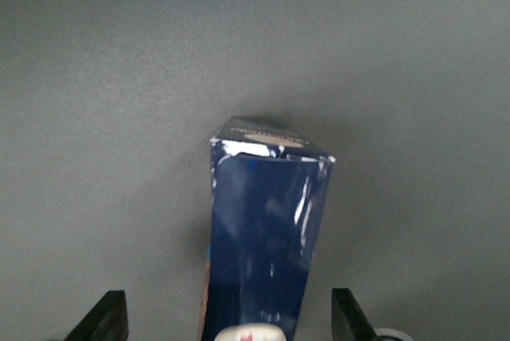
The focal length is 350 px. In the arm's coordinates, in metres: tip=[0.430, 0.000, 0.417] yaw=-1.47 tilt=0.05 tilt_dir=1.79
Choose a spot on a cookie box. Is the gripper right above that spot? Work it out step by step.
Cookie box: at (263, 245)
Going straight down, the gripper lands at: (225, 289)
Gap right in the picture: about 0.019 m
Gap up in the picture: about 0.039 m
Picture right, in the arm's axes = (cos(yaw), sin(yaw)) = (cos(-1.47), sin(-1.47)) = (0.101, -0.995)
Picture up, in the arm's axes = (-sin(yaw), cos(yaw)) = (0.995, 0.101)
Move = gap right * picture right + gap up * picture up = 0.019 * (0.101, -0.995) + 0.039 * (0.995, 0.101) = (0.041, -0.015) m
New position = tip + move = (0.430, 0.000) + (0.041, -0.015) = (0.471, -0.015) m
Distance to move = sqrt(0.041^2 + (-0.015)^2) = 0.044 m
Lined up (within 0.02 m)? 0.044 >= 0.02, so no
